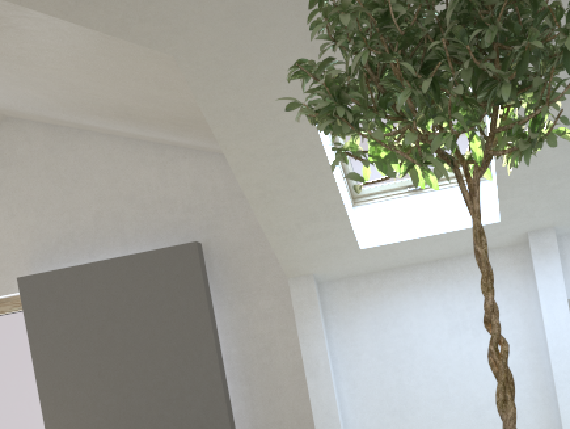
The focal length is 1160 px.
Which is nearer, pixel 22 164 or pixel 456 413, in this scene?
pixel 456 413

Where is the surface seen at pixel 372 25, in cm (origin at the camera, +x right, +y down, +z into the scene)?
(21, -43, 280)

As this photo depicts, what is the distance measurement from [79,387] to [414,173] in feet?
24.1

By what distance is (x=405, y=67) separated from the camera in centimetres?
270

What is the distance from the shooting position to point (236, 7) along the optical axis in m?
6.26

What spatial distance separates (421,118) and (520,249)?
21.1 feet

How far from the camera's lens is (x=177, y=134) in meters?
9.57

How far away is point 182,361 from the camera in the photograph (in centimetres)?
978

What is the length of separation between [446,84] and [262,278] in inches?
293

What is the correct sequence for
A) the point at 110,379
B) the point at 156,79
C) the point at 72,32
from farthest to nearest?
the point at 110,379, the point at 156,79, the point at 72,32

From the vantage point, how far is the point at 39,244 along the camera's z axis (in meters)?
10.4

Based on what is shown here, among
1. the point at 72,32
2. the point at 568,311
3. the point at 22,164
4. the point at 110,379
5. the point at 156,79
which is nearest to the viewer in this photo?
the point at 72,32

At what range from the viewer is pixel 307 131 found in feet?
24.0

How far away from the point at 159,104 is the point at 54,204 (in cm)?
257

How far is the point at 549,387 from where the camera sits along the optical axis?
8.75m

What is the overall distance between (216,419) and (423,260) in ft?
7.35

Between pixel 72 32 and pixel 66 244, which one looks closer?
pixel 72 32

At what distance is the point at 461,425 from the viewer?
883cm

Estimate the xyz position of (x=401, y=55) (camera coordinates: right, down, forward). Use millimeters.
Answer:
(288, -383, 2949)

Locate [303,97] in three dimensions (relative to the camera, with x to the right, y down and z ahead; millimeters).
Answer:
(110, -669, 6998)

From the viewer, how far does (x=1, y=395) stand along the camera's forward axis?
10.6m

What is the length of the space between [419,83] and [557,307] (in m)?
6.26

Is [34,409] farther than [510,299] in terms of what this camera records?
Yes
